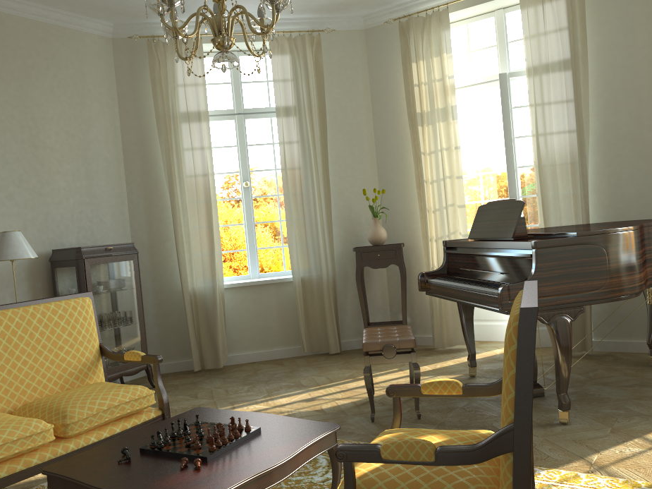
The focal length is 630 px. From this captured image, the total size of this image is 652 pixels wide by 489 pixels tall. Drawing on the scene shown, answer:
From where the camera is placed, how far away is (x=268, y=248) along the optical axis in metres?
7.02

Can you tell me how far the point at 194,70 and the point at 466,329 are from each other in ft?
12.1

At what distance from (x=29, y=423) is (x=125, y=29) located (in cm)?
461

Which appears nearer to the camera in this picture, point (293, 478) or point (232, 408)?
point (293, 478)

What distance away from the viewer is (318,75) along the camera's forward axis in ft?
21.7

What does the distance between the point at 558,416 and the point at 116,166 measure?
469 centimetres

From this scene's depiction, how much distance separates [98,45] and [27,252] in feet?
8.11

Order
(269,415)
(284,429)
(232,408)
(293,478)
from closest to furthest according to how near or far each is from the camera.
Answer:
(284,429), (269,415), (293,478), (232,408)

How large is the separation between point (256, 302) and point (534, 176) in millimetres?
3109

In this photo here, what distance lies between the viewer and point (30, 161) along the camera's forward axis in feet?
18.3

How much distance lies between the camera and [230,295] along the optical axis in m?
6.63

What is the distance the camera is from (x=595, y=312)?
18.9 feet

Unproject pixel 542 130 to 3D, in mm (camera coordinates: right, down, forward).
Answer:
(1962, -1029, 5693)

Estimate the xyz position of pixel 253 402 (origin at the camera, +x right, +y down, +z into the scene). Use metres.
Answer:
(-0.59, 1.28, 5.05)

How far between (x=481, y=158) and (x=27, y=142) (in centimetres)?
443

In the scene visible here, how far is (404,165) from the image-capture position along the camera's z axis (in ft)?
22.1

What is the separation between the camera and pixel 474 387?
7.81 ft

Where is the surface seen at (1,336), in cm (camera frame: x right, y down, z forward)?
(-175, 50, 334)

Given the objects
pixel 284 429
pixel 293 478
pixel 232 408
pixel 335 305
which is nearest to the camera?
pixel 284 429

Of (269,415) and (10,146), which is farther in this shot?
(10,146)

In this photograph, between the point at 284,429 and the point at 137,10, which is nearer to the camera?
the point at 284,429

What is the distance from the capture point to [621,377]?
4835mm

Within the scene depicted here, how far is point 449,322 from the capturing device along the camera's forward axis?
6423 mm
